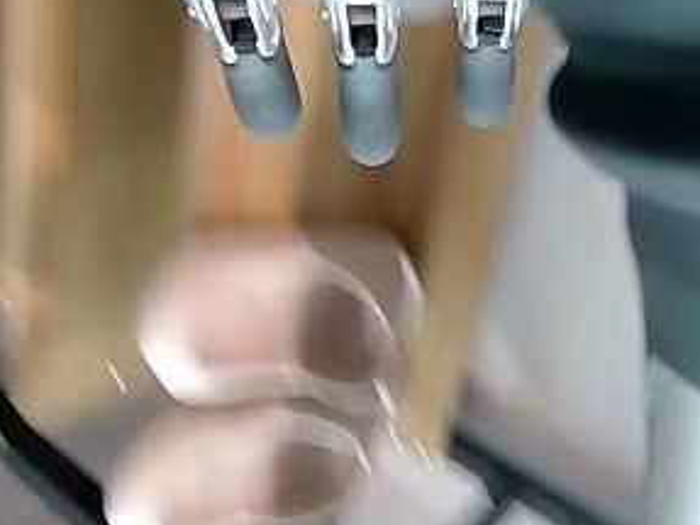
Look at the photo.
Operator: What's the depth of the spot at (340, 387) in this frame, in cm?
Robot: Approximately 47.3cm.
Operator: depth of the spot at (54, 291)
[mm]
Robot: Approximately 530mm.
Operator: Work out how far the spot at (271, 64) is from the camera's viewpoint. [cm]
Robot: Approximately 14.5cm.
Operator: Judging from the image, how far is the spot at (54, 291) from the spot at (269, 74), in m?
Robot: Approximately 0.430m.
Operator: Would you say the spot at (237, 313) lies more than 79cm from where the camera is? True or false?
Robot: False.
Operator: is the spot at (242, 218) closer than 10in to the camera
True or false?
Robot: False.
